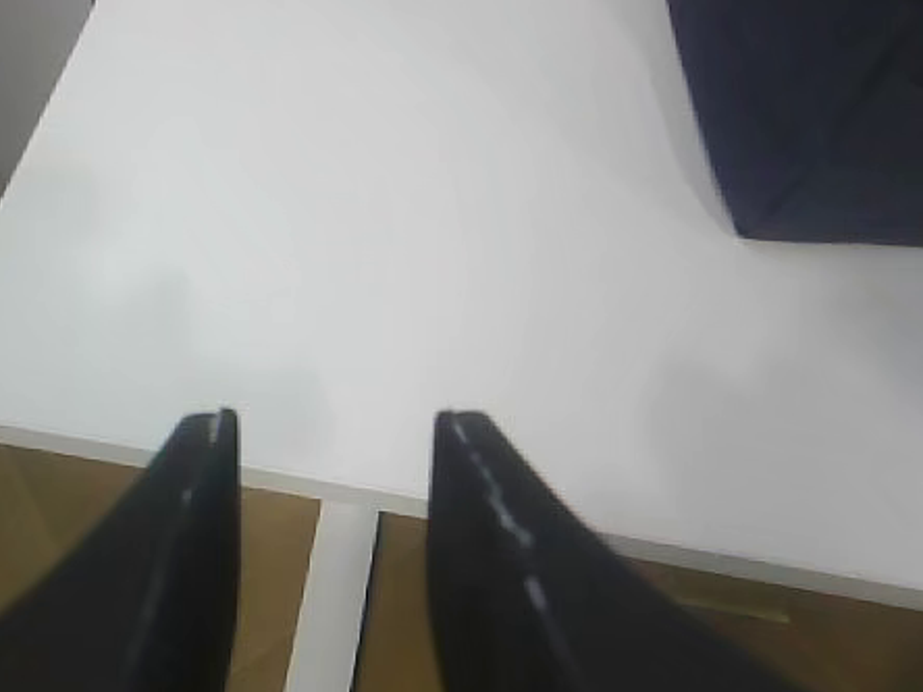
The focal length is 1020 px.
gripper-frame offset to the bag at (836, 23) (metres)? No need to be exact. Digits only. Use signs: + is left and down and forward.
[-0.15, -0.02, 0.21]

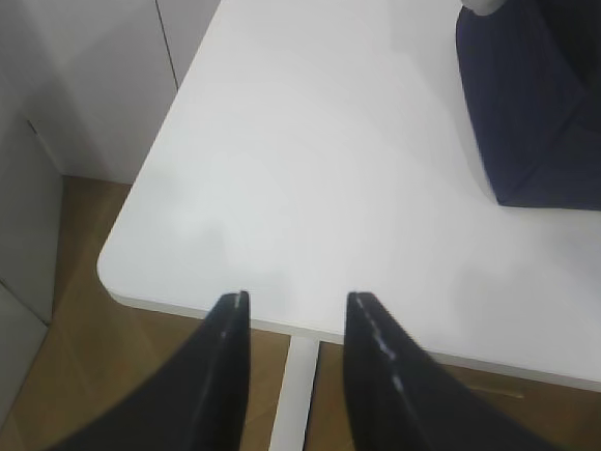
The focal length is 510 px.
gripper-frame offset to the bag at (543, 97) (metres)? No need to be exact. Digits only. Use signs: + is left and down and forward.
[-0.15, -0.02, 0.22]

